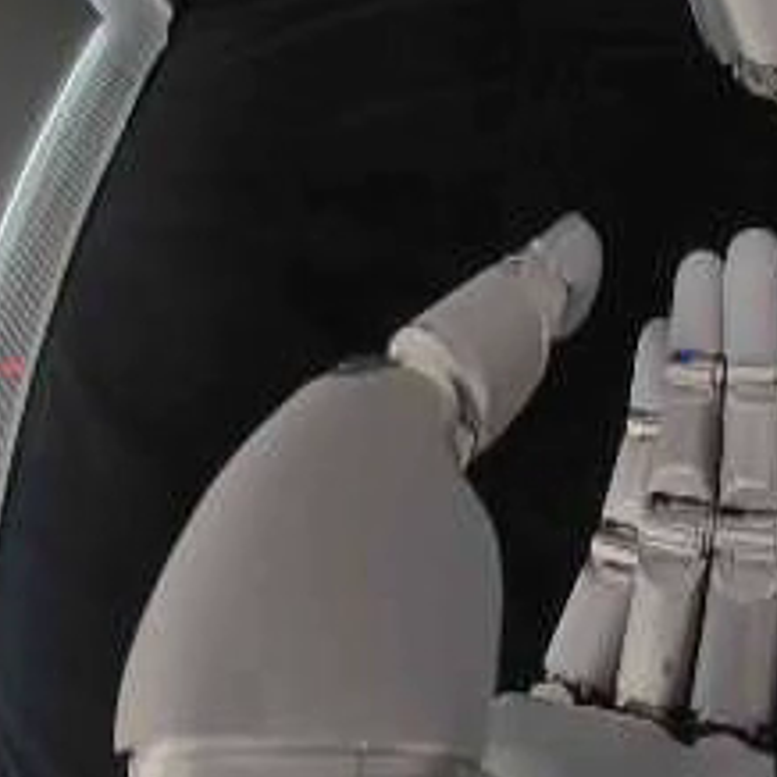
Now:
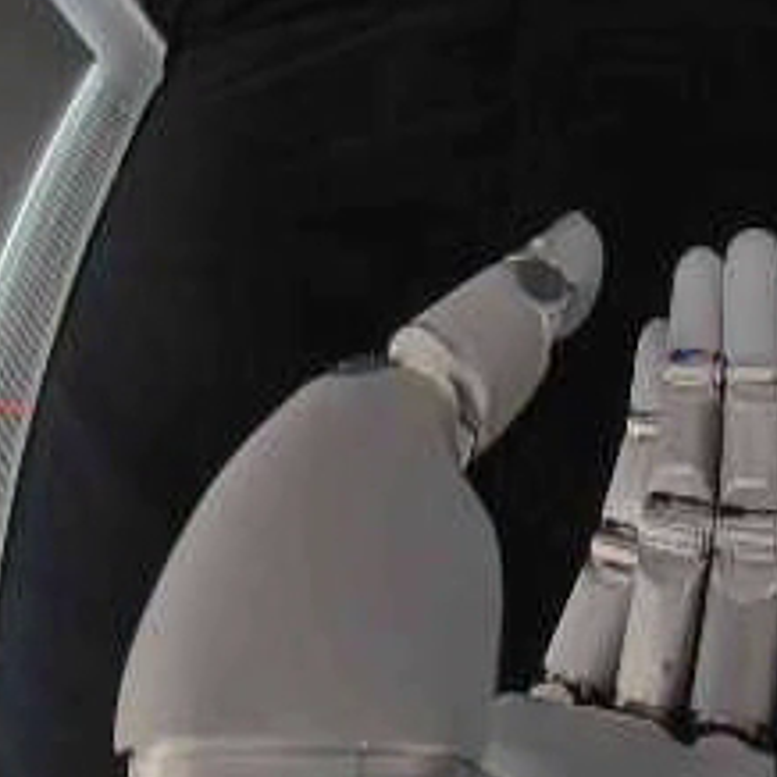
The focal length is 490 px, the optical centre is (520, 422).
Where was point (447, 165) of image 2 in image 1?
[447, 143]
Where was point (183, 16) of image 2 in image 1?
out of view
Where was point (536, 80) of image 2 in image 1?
[539, 61]
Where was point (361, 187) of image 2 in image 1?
[362, 160]
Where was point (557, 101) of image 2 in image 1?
[560, 84]
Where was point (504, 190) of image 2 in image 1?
[503, 170]
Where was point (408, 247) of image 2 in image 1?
[406, 223]
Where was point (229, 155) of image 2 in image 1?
[233, 122]
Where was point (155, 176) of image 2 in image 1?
[158, 141]
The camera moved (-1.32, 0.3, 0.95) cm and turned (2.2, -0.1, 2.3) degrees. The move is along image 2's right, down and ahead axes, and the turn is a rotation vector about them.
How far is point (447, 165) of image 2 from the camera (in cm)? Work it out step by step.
Same point in image 1: (447, 143)
Lens distortion: too large to triangulate
Estimated depth ≈ 78.2 cm
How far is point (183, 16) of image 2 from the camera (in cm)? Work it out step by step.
Same point in image 1: out of view, so can't triangulate
Estimated depth ≈ 119.3 cm
